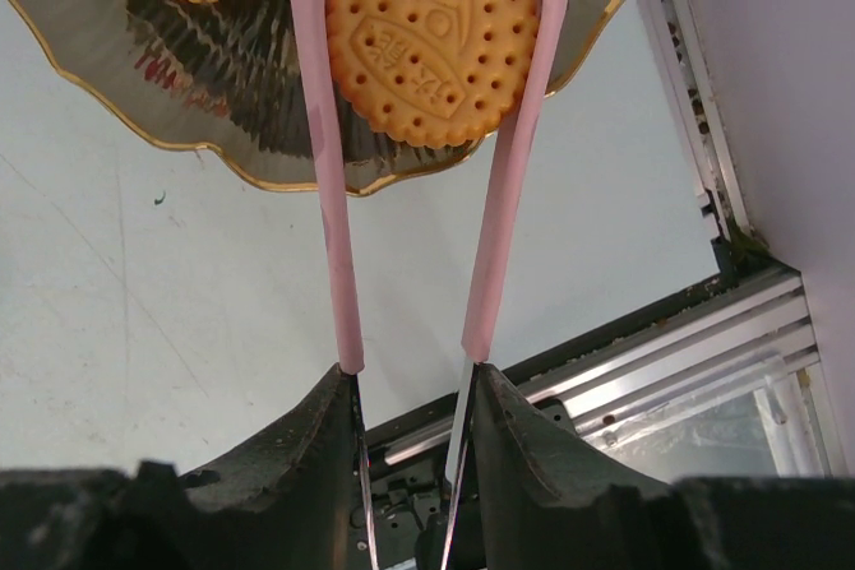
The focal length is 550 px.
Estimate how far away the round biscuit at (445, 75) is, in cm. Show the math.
True size: about 4.2 cm
Edges: (332, 75), (526, 75)
Size in pixels = 526 - 332 = 194 px
Distance = focal length * true size / size in pixels = 550 * 4.2 / 194 = 11.9 cm
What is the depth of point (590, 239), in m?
0.432
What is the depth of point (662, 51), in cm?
38.5
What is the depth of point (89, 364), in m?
0.456
